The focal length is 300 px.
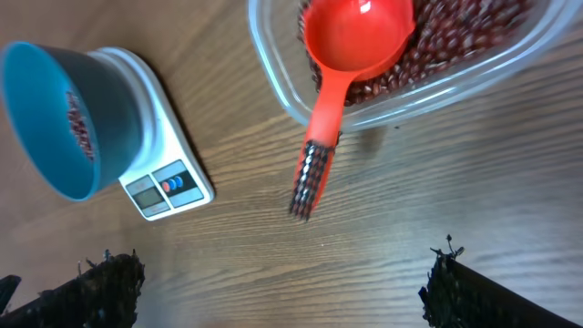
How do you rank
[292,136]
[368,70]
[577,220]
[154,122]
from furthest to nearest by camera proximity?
[154,122] > [292,136] > [577,220] > [368,70]

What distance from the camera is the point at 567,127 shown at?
18.8 cm

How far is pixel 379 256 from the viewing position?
11.15 inches

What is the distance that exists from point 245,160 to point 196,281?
23.9 cm

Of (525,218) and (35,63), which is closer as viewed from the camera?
(525,218)

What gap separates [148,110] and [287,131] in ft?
0.533

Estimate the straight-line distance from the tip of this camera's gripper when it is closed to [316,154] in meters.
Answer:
0.098

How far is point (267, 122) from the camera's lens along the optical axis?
297 mm

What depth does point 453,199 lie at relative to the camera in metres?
0.234

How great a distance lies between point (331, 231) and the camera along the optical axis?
0.988 feet

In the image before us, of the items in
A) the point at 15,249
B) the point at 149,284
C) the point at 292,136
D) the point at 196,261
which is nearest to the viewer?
the point at 292,136

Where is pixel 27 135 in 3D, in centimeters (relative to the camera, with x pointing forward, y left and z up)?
(35.1, 31.4, 3.3)

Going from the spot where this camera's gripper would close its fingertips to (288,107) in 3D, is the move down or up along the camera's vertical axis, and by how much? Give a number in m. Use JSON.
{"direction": "up", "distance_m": 0.071}

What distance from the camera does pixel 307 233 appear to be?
31.6cm

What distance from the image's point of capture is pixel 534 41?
0.130 m

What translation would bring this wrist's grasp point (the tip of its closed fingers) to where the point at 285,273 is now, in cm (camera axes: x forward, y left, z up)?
(25.6, 0.4, -9.7)

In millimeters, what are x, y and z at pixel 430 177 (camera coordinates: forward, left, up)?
(238, -114, -12)

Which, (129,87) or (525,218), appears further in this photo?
(129,87)

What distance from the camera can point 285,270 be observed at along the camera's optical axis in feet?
1.145

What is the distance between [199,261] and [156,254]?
10.3cm

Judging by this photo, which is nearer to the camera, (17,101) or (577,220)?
(577,220)

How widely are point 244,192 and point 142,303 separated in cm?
39.3

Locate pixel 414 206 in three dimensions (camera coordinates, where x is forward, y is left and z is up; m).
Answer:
(0.252, -0.107, -0.037)

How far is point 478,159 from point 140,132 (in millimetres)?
328

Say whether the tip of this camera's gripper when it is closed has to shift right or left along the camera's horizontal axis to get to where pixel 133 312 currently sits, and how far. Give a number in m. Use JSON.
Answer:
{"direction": "left", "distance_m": 0.047}

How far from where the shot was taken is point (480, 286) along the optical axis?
0.241ft

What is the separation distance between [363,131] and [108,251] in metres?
0.549
